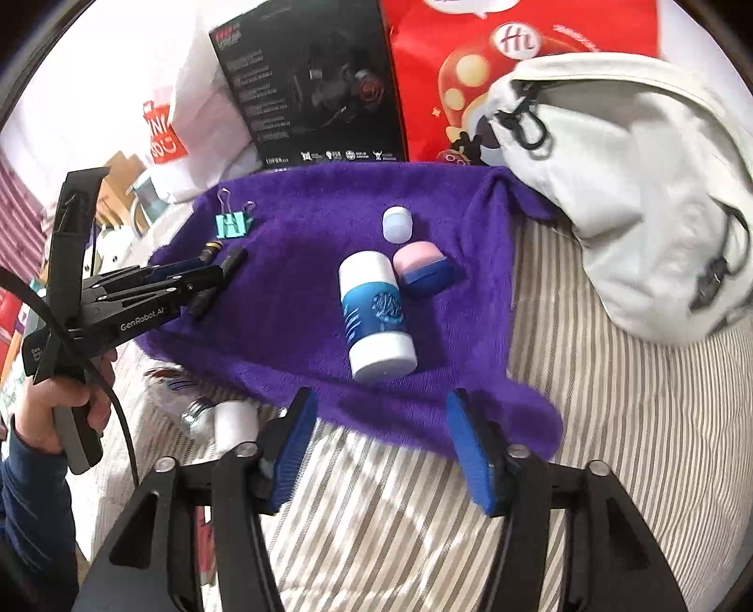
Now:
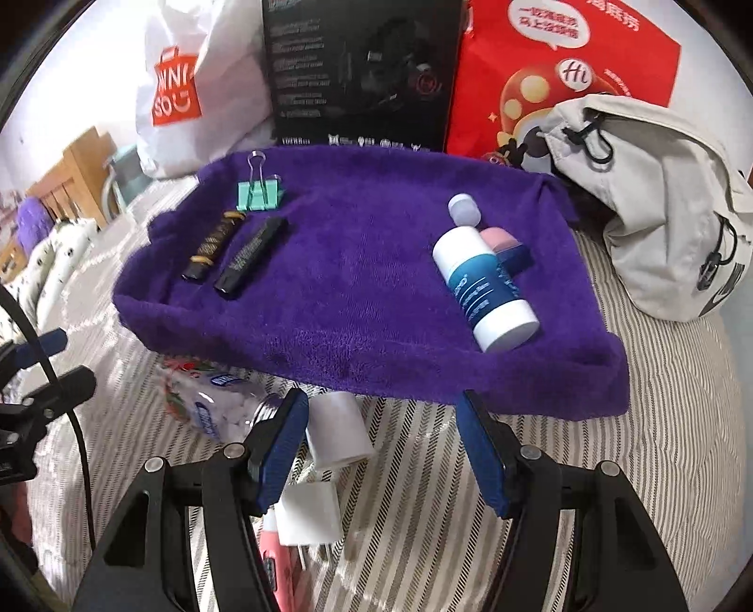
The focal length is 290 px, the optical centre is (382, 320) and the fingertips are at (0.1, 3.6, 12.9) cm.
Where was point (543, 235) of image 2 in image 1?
[484, 243]
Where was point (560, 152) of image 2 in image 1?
[504, 140]
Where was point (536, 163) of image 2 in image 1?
[494, 154]
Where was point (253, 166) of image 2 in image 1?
[222, 200]
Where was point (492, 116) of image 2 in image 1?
[435, 111]
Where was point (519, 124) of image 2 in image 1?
[465, 115]
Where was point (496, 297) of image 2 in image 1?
[362, 330]
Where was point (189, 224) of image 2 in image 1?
[179, 257]
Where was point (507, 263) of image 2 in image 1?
[416, 285]
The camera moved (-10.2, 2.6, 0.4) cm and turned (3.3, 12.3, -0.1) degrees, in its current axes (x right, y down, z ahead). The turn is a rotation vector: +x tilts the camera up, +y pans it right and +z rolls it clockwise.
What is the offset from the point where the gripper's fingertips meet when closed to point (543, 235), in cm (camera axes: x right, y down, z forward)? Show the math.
Same point in image 1: (484, 243)
Lens distortion: too large to triangulate
Estimated depth ≈ 20.5 cm
Right of the camera ≈ 13.3 cm
Down from the camera ≈ -7.0 cm
Offset = (right, down, depth) - fingertips = (13.3, -7.0, 20.5) - (0.1, 3.6, 12.9) = (13.2, -10.6, 7.6) cm
If I closed now, would that point be between the fingertips? no
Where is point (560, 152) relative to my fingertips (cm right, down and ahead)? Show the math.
Same point in image 1: (504, 140)
Lens distortion: too large to triangulate
Estimated depth ≈ 18.1 cm
Right of the camera ≈ 15.1 cm
Down from the camera ≈ -14.3 cm
Offset = (right, down, depth) - fingertips = (15.1, -14.3, 18.1) - (0.1, 3.6, 12.9) = (15.0, -17.9, 5.2) cm
If I closed now, would that point be between the fingertips? no
